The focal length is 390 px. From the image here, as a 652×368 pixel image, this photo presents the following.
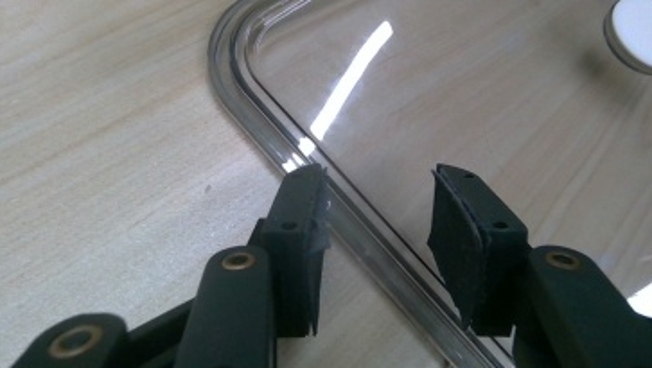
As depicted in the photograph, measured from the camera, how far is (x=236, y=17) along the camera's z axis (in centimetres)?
13.6

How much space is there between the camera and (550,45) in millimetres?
175

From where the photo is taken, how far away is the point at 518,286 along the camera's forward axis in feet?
0.225

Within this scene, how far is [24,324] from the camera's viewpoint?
91 mm

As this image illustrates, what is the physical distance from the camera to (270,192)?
0.116 meters

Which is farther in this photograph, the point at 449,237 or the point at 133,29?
the point at 133,29

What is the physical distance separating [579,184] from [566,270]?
0.106m

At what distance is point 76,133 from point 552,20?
205mm

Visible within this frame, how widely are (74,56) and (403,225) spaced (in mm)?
112

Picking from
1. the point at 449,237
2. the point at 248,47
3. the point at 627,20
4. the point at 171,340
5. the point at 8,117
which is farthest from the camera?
the point at 627,20

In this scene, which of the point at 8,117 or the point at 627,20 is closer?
the point at 8,117

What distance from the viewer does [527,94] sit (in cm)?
15.9

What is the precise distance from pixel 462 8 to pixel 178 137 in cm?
13.4

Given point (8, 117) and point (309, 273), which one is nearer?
point (309, 273)

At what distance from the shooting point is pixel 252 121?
4.85 inches

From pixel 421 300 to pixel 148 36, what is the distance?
11.8cm

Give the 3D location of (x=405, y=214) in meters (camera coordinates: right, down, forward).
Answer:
(0.025, 0.010, 0.124)

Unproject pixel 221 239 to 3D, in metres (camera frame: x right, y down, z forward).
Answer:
(-0.028, 0.015, 0.108)

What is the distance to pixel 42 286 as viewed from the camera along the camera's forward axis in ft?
0.311

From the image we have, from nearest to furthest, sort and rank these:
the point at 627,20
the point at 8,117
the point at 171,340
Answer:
1. the point at 171,340
2. the point at 8,117
3. the point at 627,20

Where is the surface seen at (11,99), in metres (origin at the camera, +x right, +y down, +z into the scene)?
(-0.086, -0.023, 0.108)

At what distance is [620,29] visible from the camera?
161 mm
